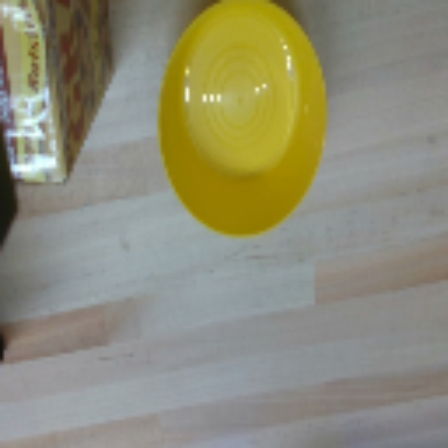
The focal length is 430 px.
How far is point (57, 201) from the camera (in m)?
0.38
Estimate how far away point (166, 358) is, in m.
0.44
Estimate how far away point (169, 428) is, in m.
0.47
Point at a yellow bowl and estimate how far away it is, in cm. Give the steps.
Position in the image: (243, 110)
Opposite edges: (159, 119), (323, 119)
Size in the image = 323 - 159 = 164 px
True size: about 12.9 cm
Distance from the camera = focal length * true size / size in the image = 430 * 12.9 / 164 = 33.8 cm
